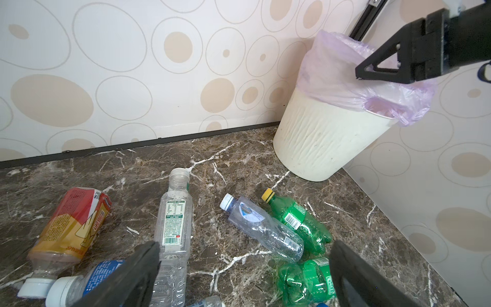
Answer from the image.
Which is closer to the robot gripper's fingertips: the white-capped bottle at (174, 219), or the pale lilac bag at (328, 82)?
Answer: white-capped bottle
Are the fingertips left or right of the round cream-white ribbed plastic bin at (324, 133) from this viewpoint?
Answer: left
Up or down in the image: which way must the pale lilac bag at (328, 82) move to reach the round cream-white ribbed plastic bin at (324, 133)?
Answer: down
